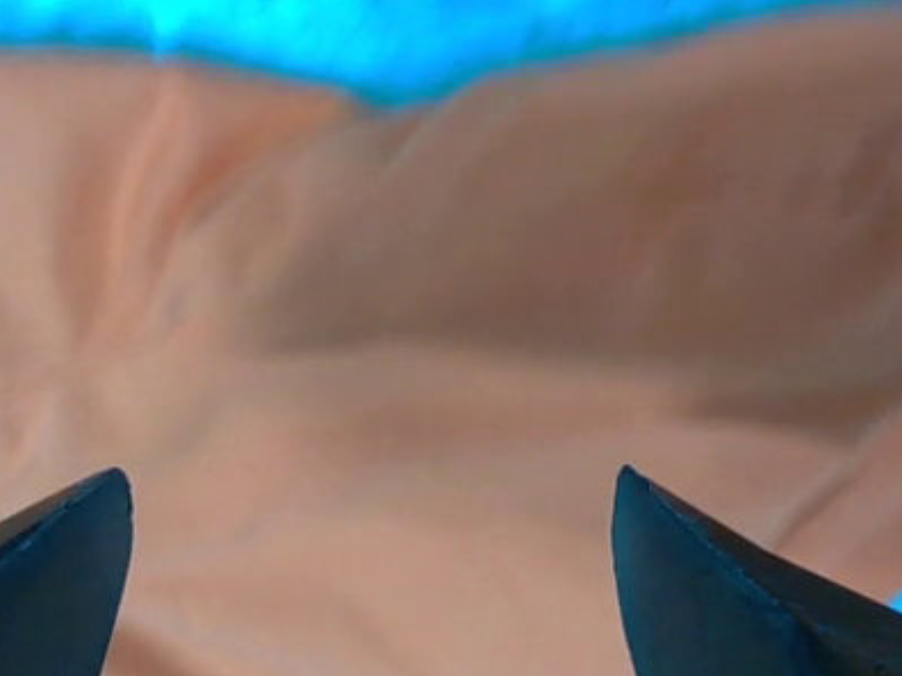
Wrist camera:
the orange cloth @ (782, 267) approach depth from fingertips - 4 centimetres.
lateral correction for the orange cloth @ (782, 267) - Right.
